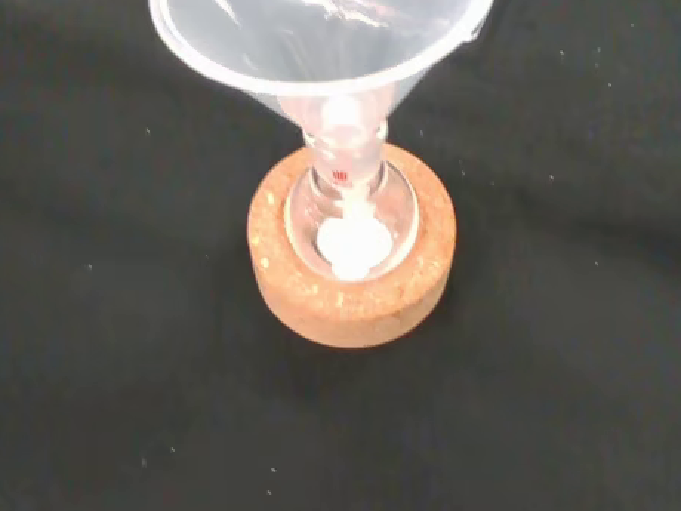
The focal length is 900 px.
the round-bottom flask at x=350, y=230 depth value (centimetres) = 32.2
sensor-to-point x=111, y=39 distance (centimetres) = 41.6
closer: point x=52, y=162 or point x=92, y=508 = point x=92, y=508
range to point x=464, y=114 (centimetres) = 39.9
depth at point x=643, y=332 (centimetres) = 35.3
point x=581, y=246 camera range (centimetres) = 37.0
